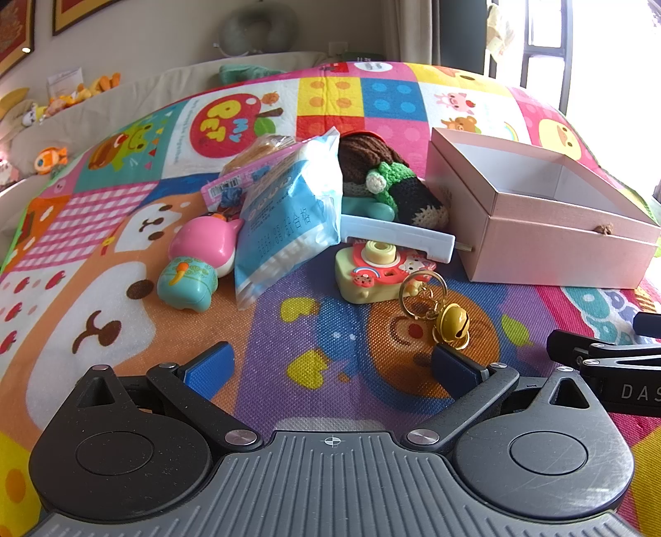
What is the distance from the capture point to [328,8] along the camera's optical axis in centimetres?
94.7

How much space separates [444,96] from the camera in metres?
0.436

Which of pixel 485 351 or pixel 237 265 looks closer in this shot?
pixel 485 351

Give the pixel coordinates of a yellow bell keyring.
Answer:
(450, 320)

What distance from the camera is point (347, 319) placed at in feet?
0.584

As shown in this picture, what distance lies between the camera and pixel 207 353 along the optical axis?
0.114 metres

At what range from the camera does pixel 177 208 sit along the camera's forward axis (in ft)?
0.991

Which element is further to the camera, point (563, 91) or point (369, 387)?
point (563, 91)

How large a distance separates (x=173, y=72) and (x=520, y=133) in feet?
3.902

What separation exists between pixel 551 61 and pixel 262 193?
124.34 inches

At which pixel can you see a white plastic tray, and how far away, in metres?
[397, 236], 0.189 metres

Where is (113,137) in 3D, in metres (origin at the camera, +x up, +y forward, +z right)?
(0.252, 0.427, -0.405)

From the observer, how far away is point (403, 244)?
18.9cm

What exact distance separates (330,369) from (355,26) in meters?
1.385

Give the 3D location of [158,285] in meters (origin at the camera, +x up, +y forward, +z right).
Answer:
(-0.007, 0.167, -0.105)

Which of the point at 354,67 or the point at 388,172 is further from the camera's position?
the point at 354,67

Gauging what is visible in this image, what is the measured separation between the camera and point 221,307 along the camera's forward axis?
0.184m

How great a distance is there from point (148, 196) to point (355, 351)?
0.349m

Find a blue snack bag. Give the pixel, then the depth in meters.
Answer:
[285, 215], 0.169 meters

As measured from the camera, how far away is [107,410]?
0.058 metres
